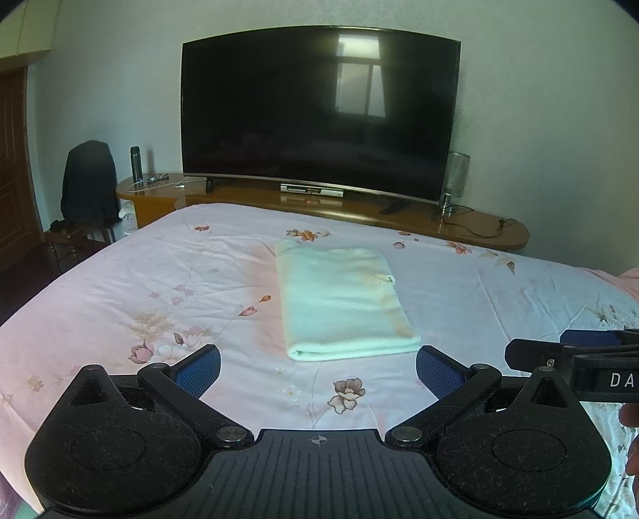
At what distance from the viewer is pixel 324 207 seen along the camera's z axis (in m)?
1.136

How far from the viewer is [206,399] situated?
0.298 metres

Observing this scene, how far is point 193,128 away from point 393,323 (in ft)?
4.184

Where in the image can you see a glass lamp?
(455, 175)

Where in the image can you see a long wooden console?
[483,223]

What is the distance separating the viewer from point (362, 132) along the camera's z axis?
104.2cm

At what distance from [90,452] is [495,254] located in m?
0.839

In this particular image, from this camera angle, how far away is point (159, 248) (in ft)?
1.877

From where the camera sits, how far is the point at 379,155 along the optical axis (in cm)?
107.1

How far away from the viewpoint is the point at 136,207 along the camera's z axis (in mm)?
1290

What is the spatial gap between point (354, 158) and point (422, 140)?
27.5 cm

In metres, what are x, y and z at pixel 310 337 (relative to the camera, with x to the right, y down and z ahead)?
(-0.013, 0.075, 0.372)

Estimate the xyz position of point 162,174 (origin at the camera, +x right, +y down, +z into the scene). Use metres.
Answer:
(-0.921, -0.601, 1.508)

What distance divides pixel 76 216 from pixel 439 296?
244.9 centimetres

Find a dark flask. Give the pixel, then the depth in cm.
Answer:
(136, 163), 143.0 cm

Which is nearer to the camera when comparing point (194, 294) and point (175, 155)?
point (194, 294)

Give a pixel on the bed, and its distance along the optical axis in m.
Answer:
(119,279), 0.460 m

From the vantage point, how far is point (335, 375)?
0.353m

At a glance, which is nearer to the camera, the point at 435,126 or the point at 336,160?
the point at 435,126

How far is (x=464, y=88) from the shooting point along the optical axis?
1.033 metres

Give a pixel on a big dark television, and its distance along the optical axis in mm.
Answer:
[319, 111], 1036 mm

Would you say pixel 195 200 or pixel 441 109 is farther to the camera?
pixel 195 200
